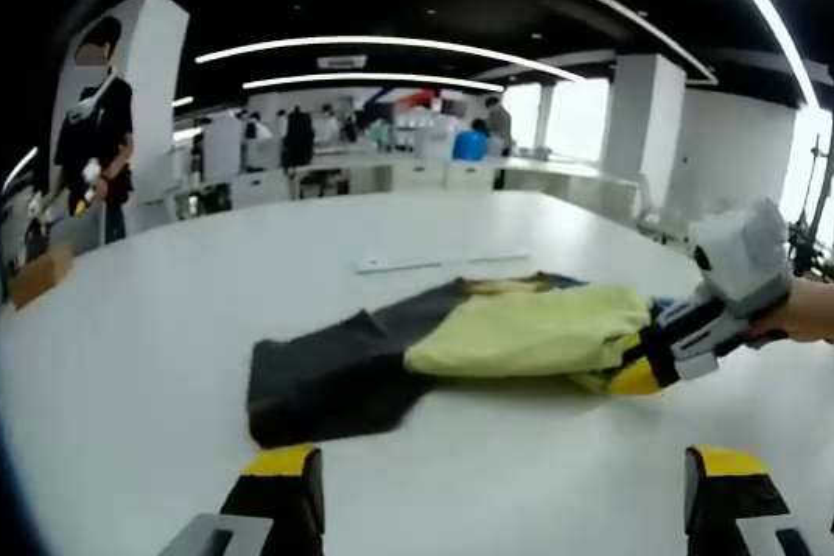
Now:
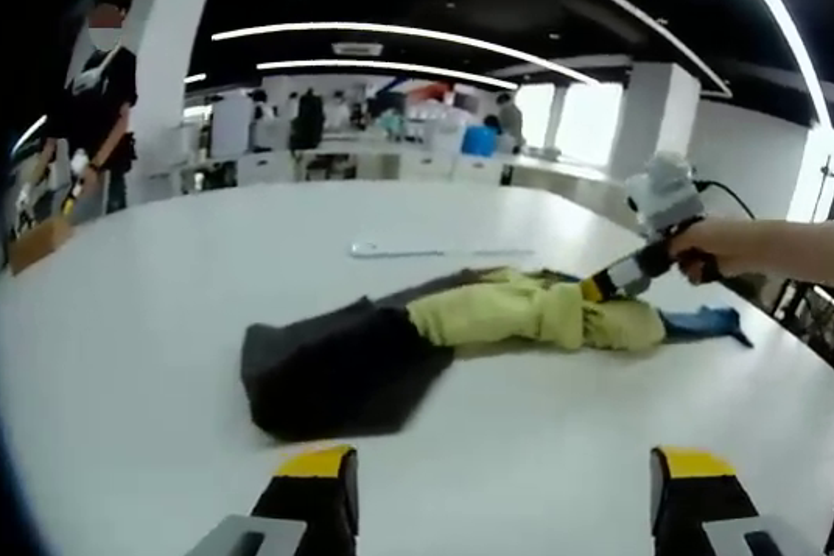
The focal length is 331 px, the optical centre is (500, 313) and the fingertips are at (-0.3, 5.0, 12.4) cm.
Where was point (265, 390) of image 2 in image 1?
[269, 402]
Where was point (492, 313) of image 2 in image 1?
[489, 323]
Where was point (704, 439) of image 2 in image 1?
[710, 430]
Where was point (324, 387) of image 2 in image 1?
[328, 398]
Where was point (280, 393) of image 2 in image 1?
[284, 405]
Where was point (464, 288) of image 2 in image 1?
[460, 299]
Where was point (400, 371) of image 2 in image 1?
[401, 381]
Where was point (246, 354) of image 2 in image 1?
[254, 369]
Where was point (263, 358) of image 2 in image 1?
[270, 372]
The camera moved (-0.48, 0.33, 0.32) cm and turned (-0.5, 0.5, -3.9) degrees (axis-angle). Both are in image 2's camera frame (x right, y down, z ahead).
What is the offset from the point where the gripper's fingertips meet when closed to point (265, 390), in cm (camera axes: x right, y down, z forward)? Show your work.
Match in image 1: (269, 402)
Lens distortion: too large to triangulate
Depth ≈ 16.1 cm
Right of the camera ≈ -14.4 cm
Down from the camera ≈ 4.7 cm
From the fingertips = (right, down, depth) - fingertips = (-14.4, 4.7, 16.1) - (-0.3, 5.0, 12.4) = (-14.1, -0.3, 3.7) cm
Between the fingers? no
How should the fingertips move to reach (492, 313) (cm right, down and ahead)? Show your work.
Match in image 1: (489, 323)
Lens distortion: small
With the camera's turn undone = (489, 323) rotated by (0.5, -0.5, 3.9) degrees = (486, 319)
Parallax in x = 486 - 492 = -6 px, too small to triangulate
Depth ≈ 28.8 cm
Right of the camera = (x - centre x) × depth / focal length = (492 - 500) × 28.8 / 331 = -0.7 cm
Down from the camera = (y - centre y) × depth / focal length = (313 - 313) × 28.8 / 331 = 0.0 cm
From the fingertips = (right, down, depth) - fingertips = (-0.7, 0.0, 28.8) - (-0.3, 5.0, 12.4) = (-0.4, -5.0, 16.4) cm
Between the fingers? no
